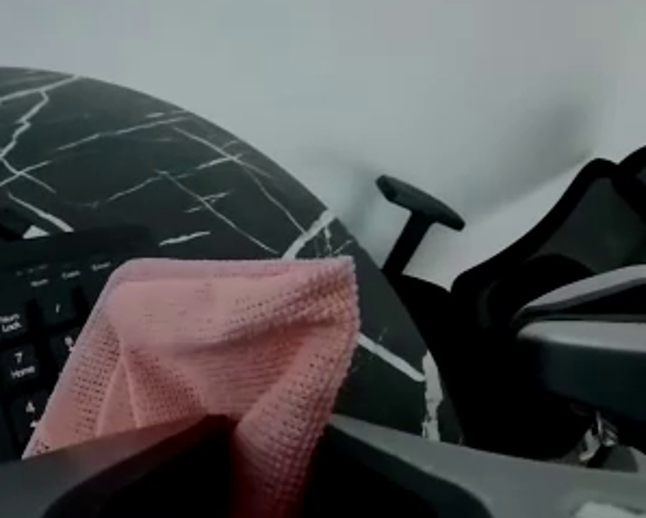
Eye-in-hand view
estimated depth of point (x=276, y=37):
53.8cm.
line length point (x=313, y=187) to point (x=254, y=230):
56.4cm.
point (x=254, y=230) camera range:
22.6cm.
